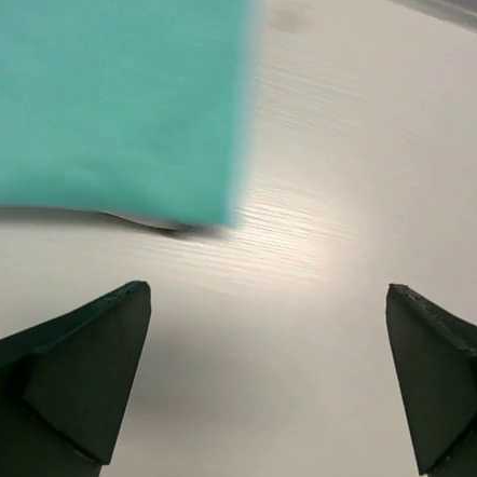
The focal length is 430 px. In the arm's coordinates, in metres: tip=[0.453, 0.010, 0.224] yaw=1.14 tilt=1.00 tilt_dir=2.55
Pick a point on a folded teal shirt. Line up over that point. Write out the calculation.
Folded teal shirt: pixel (95, 90)
Spot straight below the gripper: (217, 288)
Gap right in the picture ~ -0.090 m
Gap up in the picture ~ 0.136 m
Picture right, in the arm's axes = (cos(yaw), sin(yaw)) = (cos(1.14), sin(1.14)) = (0.418, 0.909)
Picture up, in the arm's axes = (-sin(yaw), cos(yaw)) = (-0.909, 0.418)
Move = gap right * picture right + gap up * picture up = -0.090 * (0.418, 0.909) + 0.136 * (-0.909, 0.418) = (-0.161, -0.025) m
Goal = tip + move = (0.453, 0.010) + (-0.161, -0.025) = (0.292, -0.015) m
Distance to move = sqrt((-0.161)**2 + (-0.025)**2) = 0.163 m
Already lined up (within 0.02 m)? 0.163 >= 0.02, so no
